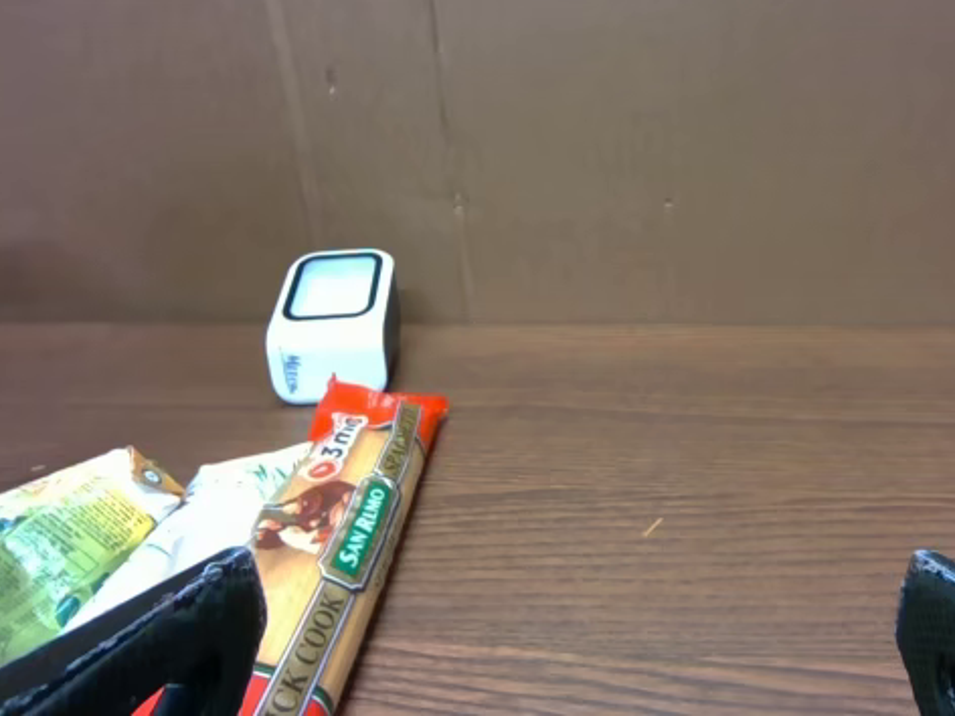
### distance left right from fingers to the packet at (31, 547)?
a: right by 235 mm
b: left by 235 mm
b: left by 235 mm

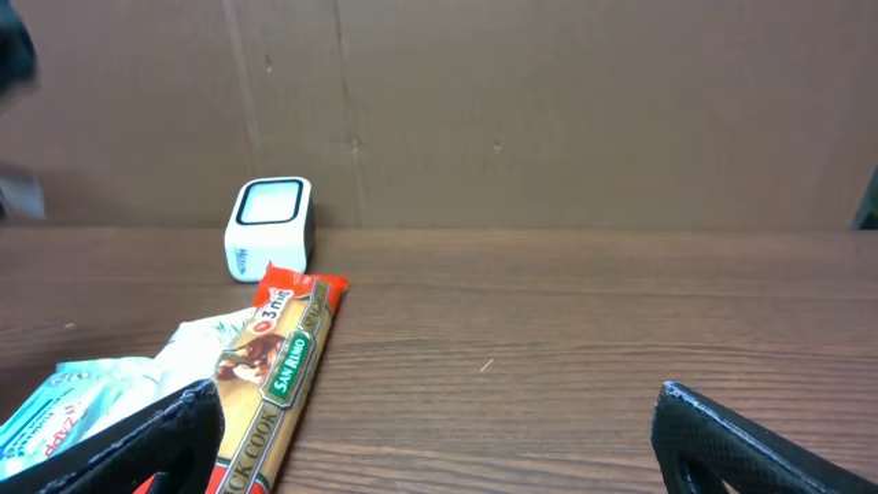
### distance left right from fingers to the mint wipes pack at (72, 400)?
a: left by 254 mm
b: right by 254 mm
a: left by 254 mm

